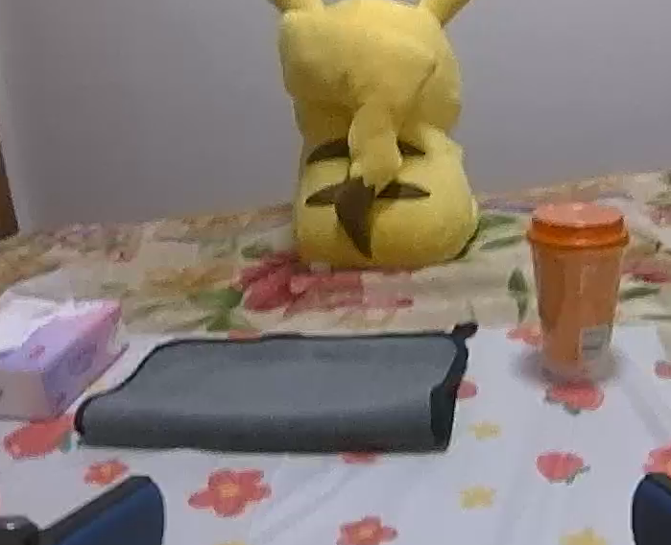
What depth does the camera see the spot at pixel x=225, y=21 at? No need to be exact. 183 centimetres
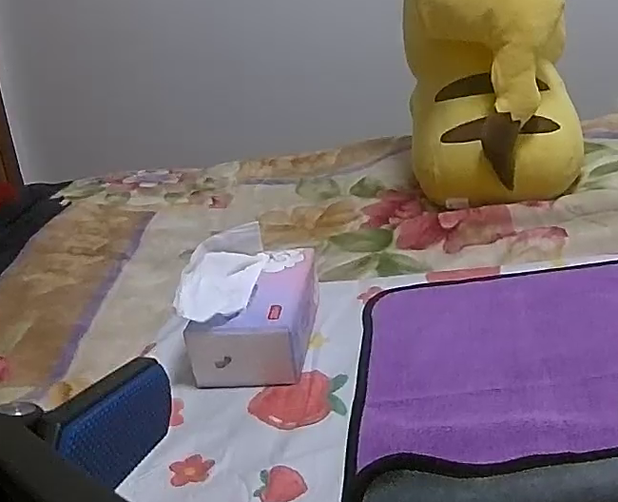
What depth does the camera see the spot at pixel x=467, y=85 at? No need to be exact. 86 centimetres
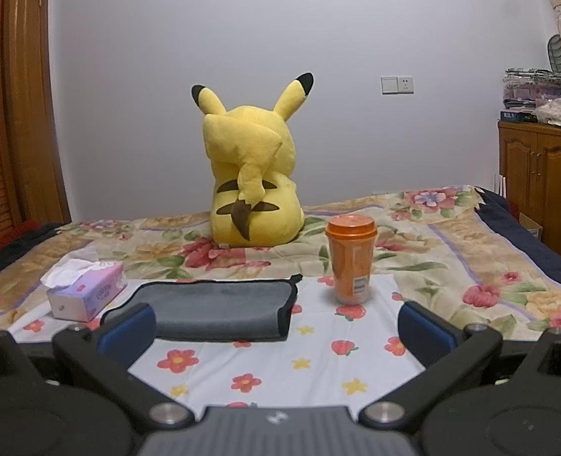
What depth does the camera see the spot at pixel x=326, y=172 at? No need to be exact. 186 centimetres
